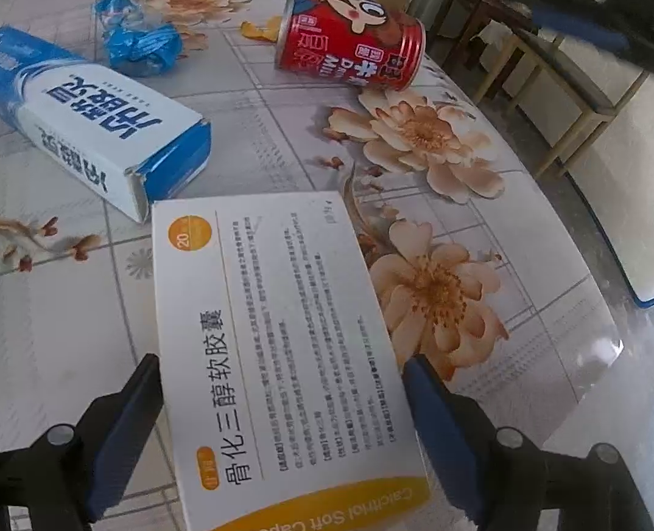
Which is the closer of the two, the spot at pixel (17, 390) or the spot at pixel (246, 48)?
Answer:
The spot at pixel (17, 390) is nearer.
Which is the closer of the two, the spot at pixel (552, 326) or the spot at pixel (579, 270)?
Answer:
The spot at pixel (552, 326) is nearer.
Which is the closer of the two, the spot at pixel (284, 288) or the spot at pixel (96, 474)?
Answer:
The spot at pixel (96, 474) is nearer.
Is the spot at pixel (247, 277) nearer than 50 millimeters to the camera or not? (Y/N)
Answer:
N
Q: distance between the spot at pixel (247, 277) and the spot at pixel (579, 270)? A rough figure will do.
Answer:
Around 241 millimeters, point to point.
